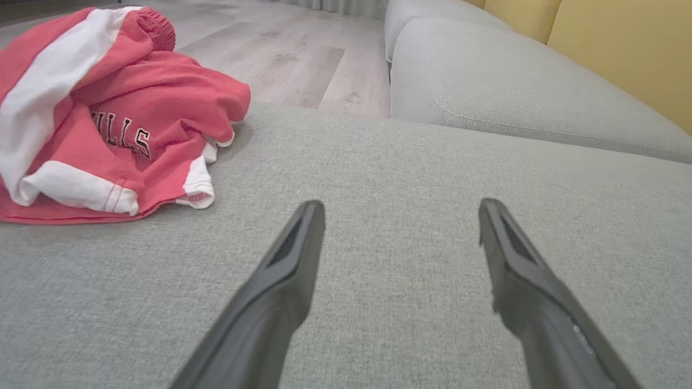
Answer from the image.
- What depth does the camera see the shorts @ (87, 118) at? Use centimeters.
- 27.0 cm
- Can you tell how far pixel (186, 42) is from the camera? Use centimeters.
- 202.2 cm
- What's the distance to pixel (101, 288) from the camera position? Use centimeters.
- 21.6 cm
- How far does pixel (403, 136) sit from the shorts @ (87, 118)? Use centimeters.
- 26.4 cm
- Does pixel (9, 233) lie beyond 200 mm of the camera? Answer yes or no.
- yes
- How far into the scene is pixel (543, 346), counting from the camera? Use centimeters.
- 6.6 cm
